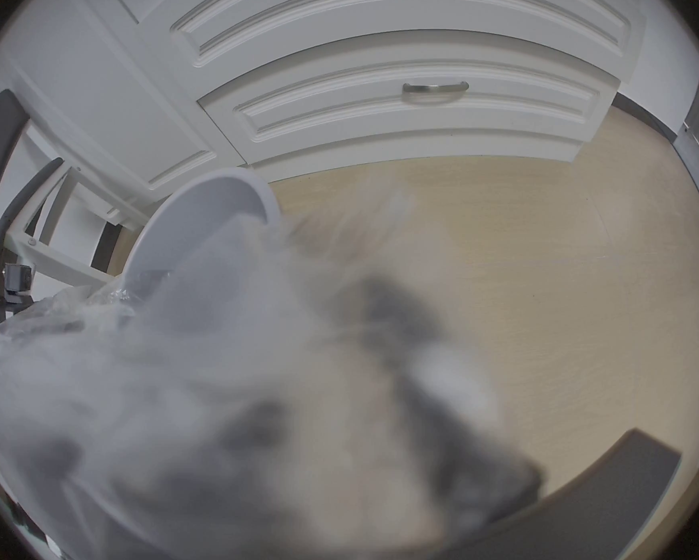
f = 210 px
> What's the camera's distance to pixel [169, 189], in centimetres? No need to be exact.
44 centimetres
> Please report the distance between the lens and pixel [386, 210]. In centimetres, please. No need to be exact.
38 centimetres
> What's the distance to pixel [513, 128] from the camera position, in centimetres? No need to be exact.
28 centimetres
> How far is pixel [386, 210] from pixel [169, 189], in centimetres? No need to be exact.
60 centimetres
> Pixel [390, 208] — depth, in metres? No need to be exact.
0.38 metres
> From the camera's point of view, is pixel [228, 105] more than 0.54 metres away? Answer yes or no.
No
